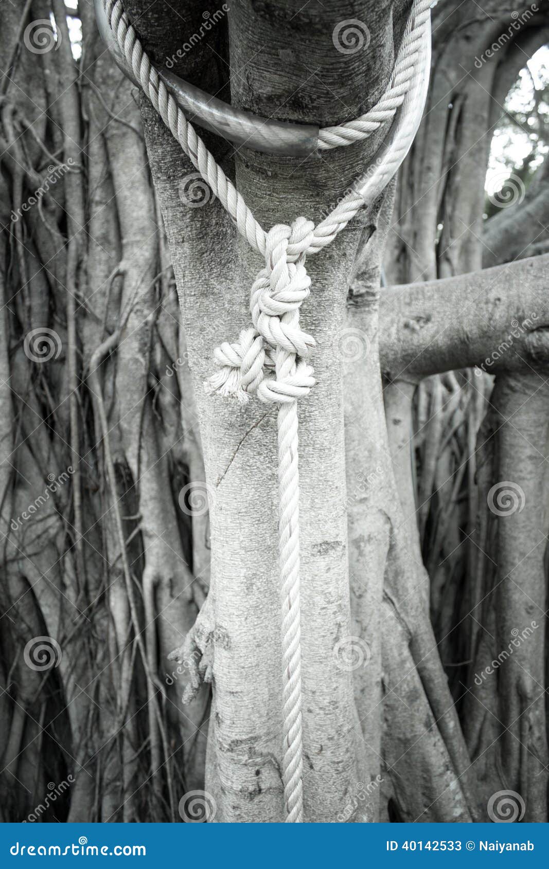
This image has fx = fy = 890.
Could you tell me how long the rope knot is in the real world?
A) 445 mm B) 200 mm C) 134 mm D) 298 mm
B) 200 mm
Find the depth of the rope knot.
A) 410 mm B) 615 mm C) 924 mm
C) 924 mm
